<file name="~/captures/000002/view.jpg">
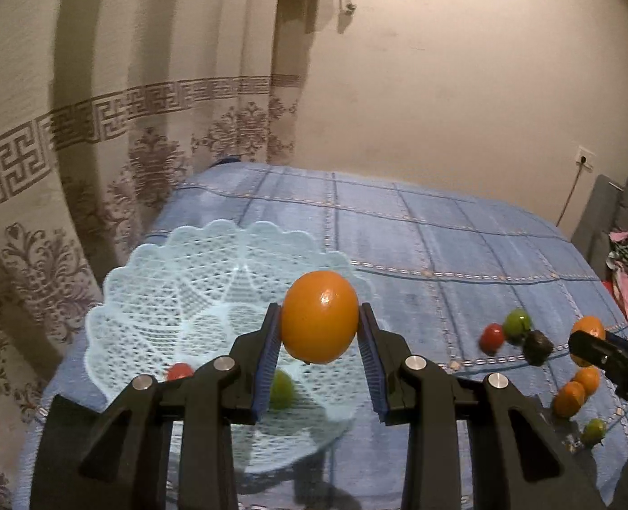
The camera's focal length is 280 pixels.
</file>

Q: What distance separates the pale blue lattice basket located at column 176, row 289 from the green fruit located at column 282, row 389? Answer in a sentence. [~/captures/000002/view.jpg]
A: My estimate is 136 millimetres.
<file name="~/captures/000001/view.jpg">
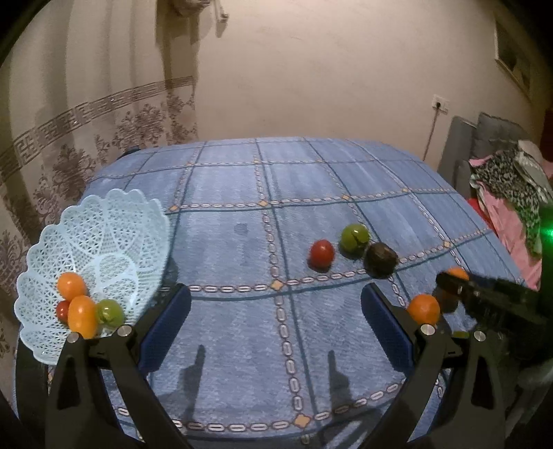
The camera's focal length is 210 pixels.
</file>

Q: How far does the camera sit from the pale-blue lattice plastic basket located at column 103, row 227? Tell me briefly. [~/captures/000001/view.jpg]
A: 211 millimetres, roughly.
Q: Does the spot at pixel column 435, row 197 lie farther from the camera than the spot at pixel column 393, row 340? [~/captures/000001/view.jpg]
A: yep
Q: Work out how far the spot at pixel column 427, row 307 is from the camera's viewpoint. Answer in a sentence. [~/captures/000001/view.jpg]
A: That's 144 millimetres.
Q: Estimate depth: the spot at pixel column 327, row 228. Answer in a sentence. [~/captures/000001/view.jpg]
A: The camera is 265 millimetres from the spot at pixel column 327, row 228.
